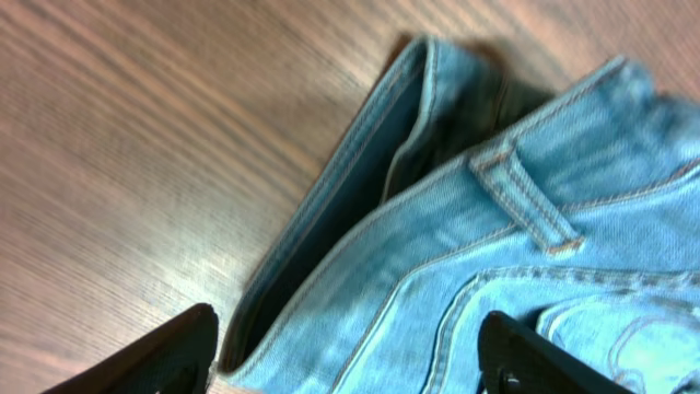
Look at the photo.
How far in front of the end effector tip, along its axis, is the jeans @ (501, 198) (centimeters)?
Roughly 3.8 cm ahead of the tips.
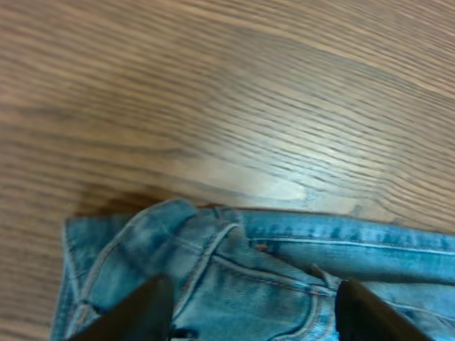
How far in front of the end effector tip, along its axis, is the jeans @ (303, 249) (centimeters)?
Roughly 8.9 cm ahead of the tips.
